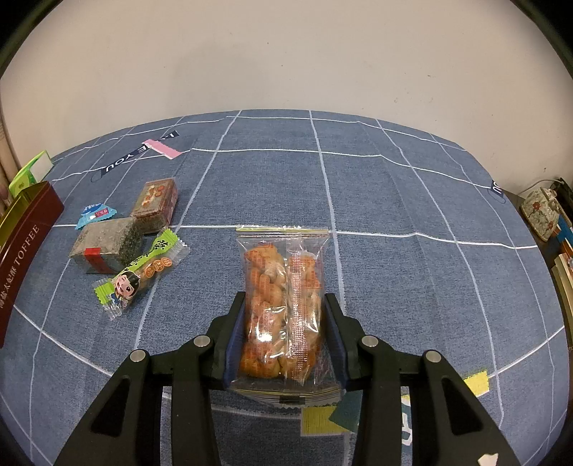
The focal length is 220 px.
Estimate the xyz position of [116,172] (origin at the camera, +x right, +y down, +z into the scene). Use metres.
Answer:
(-0.238, -0.099, 0.230)

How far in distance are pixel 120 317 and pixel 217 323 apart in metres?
0.087

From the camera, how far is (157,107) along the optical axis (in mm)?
333

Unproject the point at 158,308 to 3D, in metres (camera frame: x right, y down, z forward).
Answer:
(-0.082, 0.042, 0.121)

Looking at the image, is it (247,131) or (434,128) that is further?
(434,128)

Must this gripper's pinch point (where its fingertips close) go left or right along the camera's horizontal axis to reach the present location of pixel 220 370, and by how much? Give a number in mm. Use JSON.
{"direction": "left", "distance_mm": 24}

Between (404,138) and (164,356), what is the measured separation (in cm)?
40.2

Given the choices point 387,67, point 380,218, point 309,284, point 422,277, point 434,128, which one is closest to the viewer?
point 309,284

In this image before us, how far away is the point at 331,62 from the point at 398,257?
34.4 cm

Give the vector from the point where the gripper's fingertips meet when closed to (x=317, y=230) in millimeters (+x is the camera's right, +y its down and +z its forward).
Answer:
(19, -44, 5)

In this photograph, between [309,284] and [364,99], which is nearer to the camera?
[309,284]

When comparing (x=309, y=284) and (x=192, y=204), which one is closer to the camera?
(x=309, y=284)

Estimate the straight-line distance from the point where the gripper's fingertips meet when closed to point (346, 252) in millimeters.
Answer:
57

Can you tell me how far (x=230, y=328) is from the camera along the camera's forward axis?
86 millimetres

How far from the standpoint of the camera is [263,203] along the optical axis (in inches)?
7.21

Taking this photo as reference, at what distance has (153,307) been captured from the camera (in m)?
0.121

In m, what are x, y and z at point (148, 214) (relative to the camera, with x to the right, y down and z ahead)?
(-0.105, -0.022, 0.146)

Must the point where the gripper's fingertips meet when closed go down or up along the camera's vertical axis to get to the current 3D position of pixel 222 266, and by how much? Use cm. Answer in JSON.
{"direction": "up", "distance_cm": 2.1}

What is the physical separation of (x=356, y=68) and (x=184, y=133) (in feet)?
1.014

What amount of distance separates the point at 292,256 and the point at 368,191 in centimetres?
12.4

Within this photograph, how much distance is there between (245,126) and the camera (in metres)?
0.293

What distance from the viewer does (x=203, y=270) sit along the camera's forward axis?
14.0cm

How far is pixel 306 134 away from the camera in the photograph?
0.274 m

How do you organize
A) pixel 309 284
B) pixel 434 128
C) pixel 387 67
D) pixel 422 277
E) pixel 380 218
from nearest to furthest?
pixel 309 284 → pixel 422 277 → pixel 380 218 → pixel 387 67 → pixel 434 128

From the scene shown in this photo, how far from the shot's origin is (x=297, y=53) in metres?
0.270

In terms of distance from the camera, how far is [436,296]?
12.9cm
